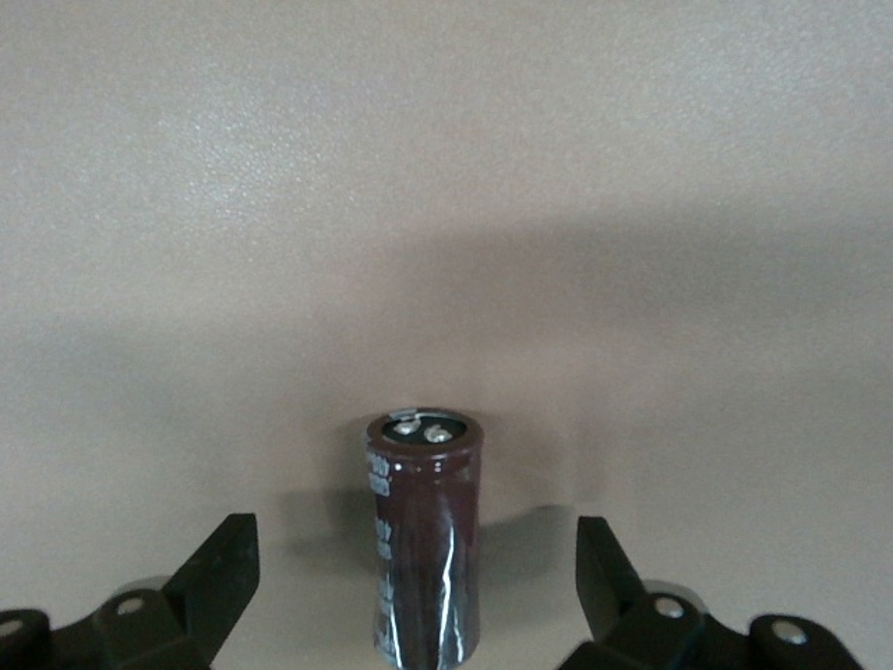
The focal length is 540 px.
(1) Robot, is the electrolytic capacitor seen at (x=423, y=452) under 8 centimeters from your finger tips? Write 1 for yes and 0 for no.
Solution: 1
